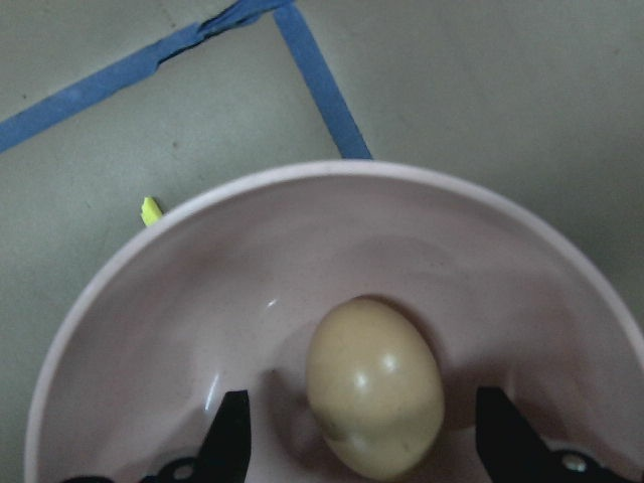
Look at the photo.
(1) Sideways, where's the pink bowl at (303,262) compared to the fingertips, in cm?
Solution: left by 2.0 cm
(2) Sideways, where's the tiny yellow scrap compared to the fingertips, in cm?
Solution: left by 7.7 cm
(3) Sideways, where's the tan egg compared to the fingertips, in cm?
Solution: right by 0.3 cm
